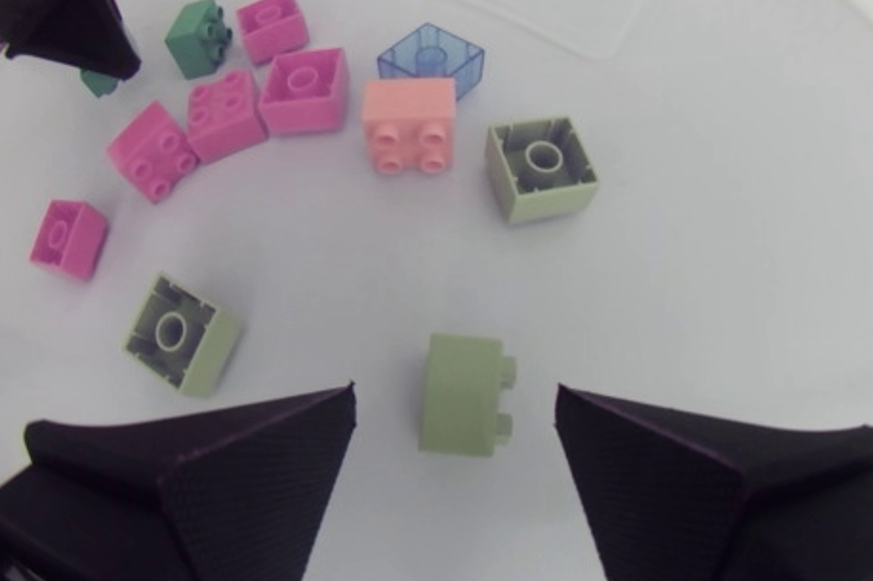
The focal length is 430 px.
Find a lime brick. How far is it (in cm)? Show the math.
Position in the image: (471, 374)
Opposite edges: (463, 456), (474, 338)
Size in pixels = sqrt((474 - 463)^2 + (456 - 338)^2) = 119 px
Real size: about 3.1 cm
Depth = focal length * real size / size in pixels = 430 * 3.1 / 119 = 11.2 cm
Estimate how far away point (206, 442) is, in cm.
5.3
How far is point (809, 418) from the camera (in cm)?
13.5
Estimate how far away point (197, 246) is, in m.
0.150
